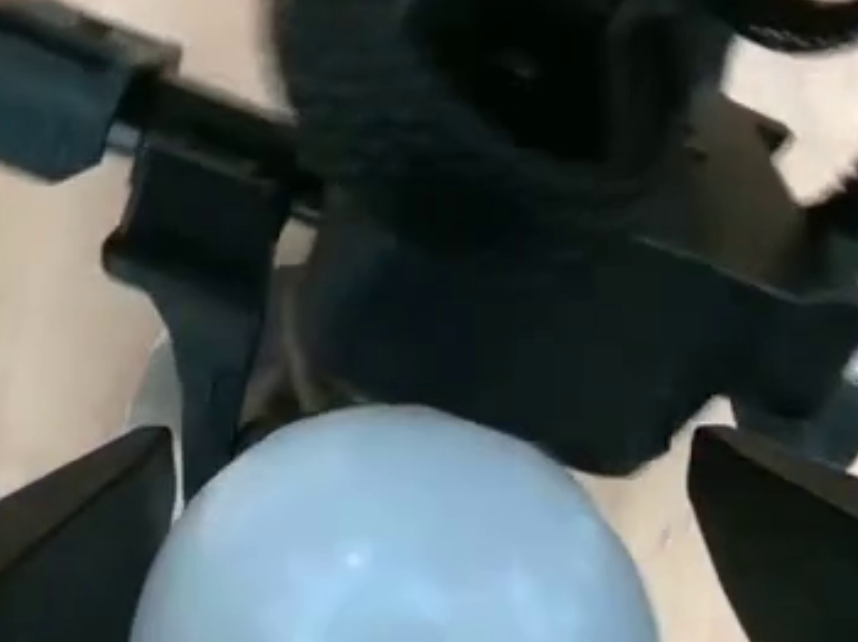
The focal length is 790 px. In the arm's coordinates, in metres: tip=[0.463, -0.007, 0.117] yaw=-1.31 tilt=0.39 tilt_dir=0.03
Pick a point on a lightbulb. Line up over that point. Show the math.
Lightbulb: at (395, 594)
Going straight down, the gripper lands at: (440, 453)
Gap right in the picture: about -0.010 m
Gap up in the picture: about -0.008 m
Picture right, in the arm's axes = (cos(yaw), sin(yaw)) = (cos(-1.31), sin(-1.31)) = (0.258, -0.966)
Picture up, in the arm's axes = (-sin(yaw), cos(yaw)) = (0.966, 0.258)
Move = gap right * picture right + gap up * picture up = -0.010 * (0.258, -0.966) + (-0.008) * (0.966, 0.258) = (-0.010, 0.008) m
New position = tip + move = (0.463, -0.007) + (-0.010, 0.008) = (0.453, 0.001) m
Distance to move = sqrt((-0.010)^2 + 0.008^2) = 0.013 m
Lined up before moving (within 0.02 m)? 0.013 < 0.02, so yes
